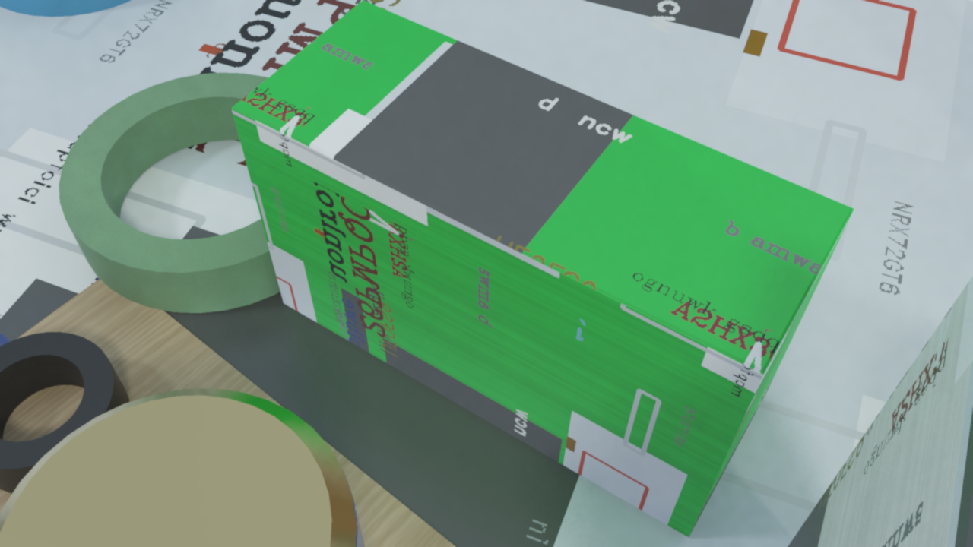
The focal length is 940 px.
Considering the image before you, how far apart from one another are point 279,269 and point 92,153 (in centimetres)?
9.5

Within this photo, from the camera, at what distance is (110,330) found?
338 mm

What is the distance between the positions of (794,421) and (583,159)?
129 millimetres

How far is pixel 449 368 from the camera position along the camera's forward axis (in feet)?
1.006

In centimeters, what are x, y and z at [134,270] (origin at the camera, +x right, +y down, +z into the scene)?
(-12.3, -0.1, 32.6)

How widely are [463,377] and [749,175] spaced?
4.39 inches

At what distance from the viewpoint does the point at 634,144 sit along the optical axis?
0.863 ft

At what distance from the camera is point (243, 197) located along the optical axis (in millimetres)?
381

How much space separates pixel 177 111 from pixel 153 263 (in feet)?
0.272

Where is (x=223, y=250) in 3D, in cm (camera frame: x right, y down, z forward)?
(-9.3, -0.8, 33.0)

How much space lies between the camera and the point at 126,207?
1.235 feet

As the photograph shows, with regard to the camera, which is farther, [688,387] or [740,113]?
[740,113]

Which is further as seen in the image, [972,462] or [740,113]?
[740,113]

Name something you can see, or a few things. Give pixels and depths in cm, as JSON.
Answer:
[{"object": "box", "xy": [534, 251], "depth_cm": 23.9}]

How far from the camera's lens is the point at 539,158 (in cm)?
25.9

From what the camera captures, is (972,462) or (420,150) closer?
(972,462)

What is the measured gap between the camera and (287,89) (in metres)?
0.276

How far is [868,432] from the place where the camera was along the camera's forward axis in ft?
0.669
